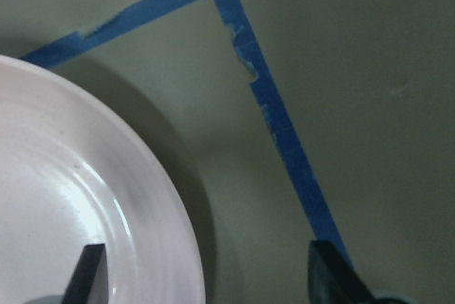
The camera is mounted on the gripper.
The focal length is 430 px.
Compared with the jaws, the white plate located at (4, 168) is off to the left.
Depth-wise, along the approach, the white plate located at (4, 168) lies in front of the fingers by 4 centimetres.
